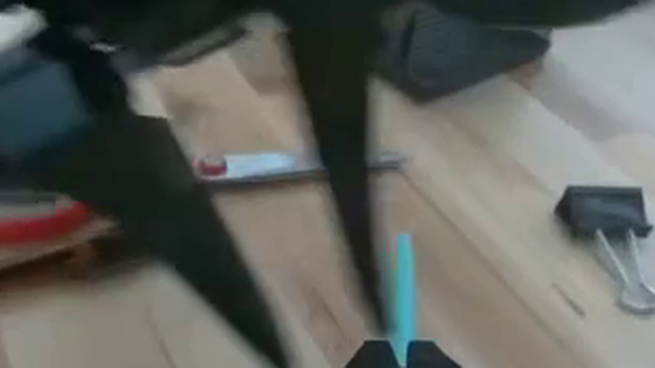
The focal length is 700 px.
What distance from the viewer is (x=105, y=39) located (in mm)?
148

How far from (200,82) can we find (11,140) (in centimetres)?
19.0

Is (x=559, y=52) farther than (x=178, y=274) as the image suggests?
Yes

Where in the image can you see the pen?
(399, 277)

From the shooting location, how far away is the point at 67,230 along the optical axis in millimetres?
238

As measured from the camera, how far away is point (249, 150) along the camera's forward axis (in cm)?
29.5

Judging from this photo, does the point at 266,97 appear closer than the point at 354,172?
No

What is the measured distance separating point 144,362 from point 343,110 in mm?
108

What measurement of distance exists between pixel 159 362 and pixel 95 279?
41 mm

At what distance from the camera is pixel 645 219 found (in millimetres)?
277

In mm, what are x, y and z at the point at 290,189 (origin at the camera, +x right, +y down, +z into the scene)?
(-15, 3, 279)

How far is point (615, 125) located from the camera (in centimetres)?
34.7

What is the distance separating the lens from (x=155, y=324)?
0.219 metres

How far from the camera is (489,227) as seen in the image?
277 mm

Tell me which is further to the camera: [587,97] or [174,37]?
[587,97]

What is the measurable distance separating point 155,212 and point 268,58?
0.685 feet

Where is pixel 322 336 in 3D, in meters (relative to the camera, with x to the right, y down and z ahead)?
(-0.002, 0.050, 0.224)

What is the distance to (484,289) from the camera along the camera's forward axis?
25.0 centimetres
